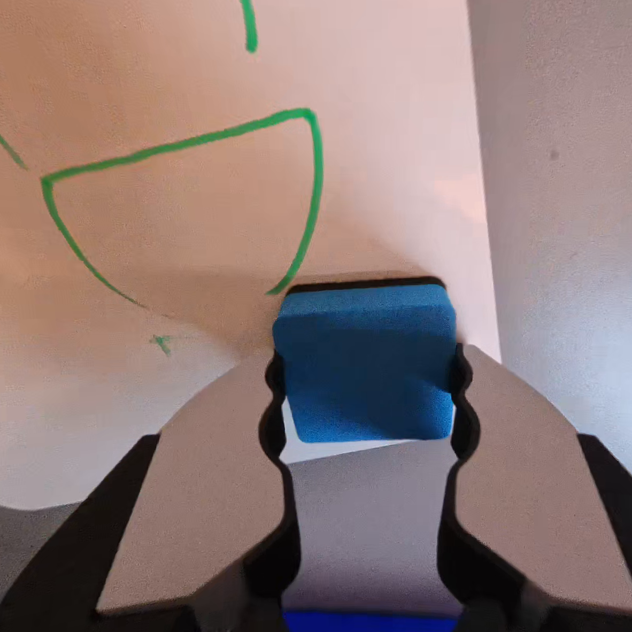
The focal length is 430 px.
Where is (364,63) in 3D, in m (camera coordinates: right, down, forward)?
(0.013, -0.057, 0.110)

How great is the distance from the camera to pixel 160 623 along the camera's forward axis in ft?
0.185

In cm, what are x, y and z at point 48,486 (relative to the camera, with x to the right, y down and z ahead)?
(-11.6, 7.8, 19.8)

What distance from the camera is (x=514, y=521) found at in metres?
0.064

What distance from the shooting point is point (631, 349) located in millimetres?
132

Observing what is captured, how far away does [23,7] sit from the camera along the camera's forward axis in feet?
0.382

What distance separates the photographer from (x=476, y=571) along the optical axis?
6.1cm

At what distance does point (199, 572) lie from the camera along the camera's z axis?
0.062 m

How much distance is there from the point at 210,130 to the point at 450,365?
0.088 meters

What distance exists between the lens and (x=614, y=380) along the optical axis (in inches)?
5.45

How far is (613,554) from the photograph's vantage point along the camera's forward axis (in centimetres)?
5.7

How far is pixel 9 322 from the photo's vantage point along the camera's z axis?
15.8cm

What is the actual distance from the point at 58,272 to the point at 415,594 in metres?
0.222

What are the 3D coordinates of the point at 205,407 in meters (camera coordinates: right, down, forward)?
(-0.024, 0.023, 0.102)
